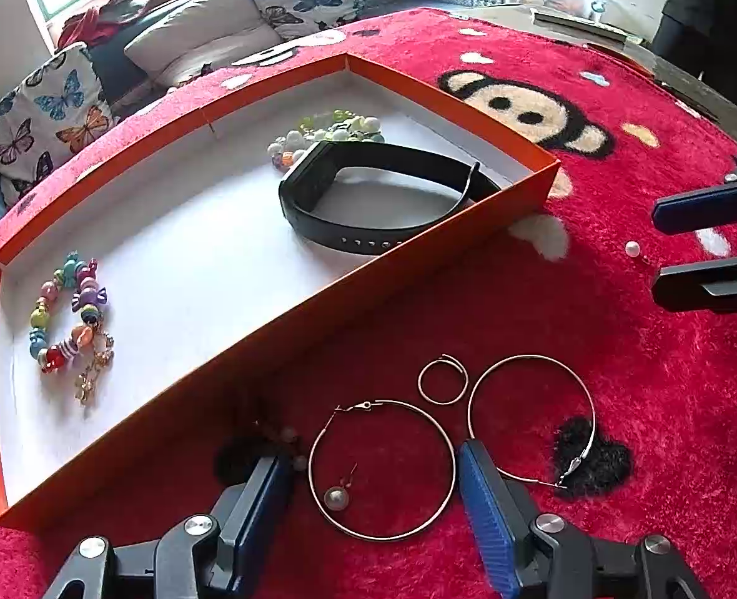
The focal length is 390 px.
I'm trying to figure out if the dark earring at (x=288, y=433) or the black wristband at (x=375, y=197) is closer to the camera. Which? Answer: The dark earring is closest.
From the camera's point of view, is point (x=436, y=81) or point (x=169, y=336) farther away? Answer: Point (x=436, y=81).
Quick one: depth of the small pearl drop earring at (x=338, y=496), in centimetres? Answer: Approximately 10.7 cm.
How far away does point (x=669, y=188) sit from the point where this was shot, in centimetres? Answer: About 18.3 cm from the camera.
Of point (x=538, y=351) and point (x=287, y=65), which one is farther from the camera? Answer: Point (x=287, y=65) is deeper.
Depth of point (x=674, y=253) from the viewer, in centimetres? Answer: It's about 15.6 cm away.
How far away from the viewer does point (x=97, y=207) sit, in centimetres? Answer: 20.9 cm, roughly.
